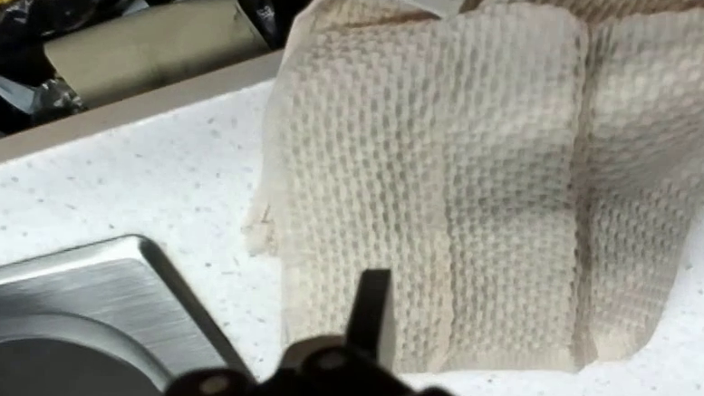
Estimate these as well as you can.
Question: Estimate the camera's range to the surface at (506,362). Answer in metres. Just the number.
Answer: 0.241

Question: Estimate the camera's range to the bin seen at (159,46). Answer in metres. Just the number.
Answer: 0.627

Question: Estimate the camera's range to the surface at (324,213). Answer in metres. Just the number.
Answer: 0.221

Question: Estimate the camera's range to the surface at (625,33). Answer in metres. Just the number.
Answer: 0.184

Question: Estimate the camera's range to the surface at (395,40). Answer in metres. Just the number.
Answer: 0.195

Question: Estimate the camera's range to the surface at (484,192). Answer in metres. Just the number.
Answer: 0.211

